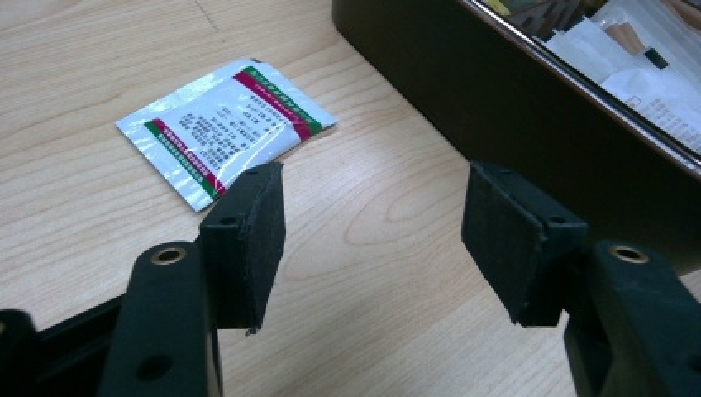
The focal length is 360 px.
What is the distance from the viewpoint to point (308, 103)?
18.7 cm

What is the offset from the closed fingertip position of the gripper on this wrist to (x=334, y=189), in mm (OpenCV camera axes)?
(-12, 0, 57)

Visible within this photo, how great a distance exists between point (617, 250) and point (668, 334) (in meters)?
0.021

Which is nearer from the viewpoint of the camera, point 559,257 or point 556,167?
point 559,257

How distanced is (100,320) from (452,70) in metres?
0.156

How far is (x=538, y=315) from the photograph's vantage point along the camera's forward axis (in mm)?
74

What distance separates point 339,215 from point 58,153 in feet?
0.432

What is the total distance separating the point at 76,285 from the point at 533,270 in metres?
0.153

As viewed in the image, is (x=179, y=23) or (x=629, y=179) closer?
(x=629, y=179)

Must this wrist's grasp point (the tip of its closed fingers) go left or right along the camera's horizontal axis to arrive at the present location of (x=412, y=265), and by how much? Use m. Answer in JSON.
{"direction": "right", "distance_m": 0.021}

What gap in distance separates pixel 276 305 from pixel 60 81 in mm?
166

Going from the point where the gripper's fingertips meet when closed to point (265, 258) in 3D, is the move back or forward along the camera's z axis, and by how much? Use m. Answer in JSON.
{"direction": "back", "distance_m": 0.022}

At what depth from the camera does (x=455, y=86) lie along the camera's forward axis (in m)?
0.165

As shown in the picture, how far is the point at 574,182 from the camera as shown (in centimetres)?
13.6

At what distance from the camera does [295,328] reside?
0.433 feet

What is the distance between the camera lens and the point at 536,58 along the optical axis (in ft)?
0.416

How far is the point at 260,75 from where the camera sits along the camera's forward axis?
0.194m

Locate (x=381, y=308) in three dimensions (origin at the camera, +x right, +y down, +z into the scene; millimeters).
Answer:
(12, 42, 138)

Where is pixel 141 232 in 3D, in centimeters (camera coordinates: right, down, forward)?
(-8.6, 1.4, 14.6)

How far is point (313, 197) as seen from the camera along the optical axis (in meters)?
0.162

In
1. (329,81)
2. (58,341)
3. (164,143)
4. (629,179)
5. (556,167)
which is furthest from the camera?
(329,81)

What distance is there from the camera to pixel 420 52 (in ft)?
0.569

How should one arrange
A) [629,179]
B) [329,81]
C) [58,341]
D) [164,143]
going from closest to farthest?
[58,341] → [629,179] → [164,143] → [329,81]

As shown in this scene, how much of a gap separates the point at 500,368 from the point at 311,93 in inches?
6.15

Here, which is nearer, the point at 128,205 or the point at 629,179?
the point at 629,179

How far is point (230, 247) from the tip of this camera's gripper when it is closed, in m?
0.047

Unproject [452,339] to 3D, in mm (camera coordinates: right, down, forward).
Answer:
(38, 53, 135)
